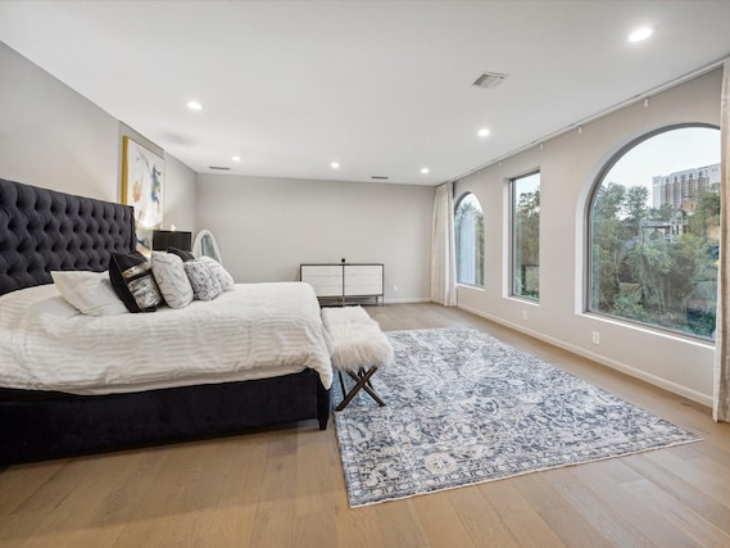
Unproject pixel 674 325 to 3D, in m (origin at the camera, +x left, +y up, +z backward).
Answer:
(-2.62, -0.43, -2.76)

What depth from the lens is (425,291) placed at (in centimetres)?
696

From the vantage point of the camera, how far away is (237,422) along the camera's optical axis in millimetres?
2014

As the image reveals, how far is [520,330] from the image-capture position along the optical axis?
14.6 ft

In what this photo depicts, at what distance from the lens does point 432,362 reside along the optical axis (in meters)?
3.27

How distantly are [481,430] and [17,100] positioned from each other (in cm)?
370

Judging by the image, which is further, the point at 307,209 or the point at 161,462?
the point at 307,209

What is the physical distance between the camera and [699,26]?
1.88 metres

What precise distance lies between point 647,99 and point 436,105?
5.73 ft

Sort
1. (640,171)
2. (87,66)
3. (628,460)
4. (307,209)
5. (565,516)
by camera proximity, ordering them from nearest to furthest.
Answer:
(565,516) < (628,460) < (87,66) < (640,171) < (307,209)

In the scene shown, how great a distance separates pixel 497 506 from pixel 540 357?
227 cm

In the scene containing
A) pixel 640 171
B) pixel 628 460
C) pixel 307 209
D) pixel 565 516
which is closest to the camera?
pixel 565 516

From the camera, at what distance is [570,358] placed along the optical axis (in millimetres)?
3371

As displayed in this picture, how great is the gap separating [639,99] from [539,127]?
0.88 metres

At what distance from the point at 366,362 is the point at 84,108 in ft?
10.5

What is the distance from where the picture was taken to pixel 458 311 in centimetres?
587

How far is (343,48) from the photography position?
2.16 meters

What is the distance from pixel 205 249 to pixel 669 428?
598 cm

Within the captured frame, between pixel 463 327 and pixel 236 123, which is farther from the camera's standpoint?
pixel 463 327

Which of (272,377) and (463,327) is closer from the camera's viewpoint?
(272,377)

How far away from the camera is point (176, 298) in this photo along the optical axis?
7.71ft

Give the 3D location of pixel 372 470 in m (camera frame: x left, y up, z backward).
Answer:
(-0.04, -1.00, -1.72)

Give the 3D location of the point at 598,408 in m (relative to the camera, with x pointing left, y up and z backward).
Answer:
(-1.64, -0.94, -2.30)
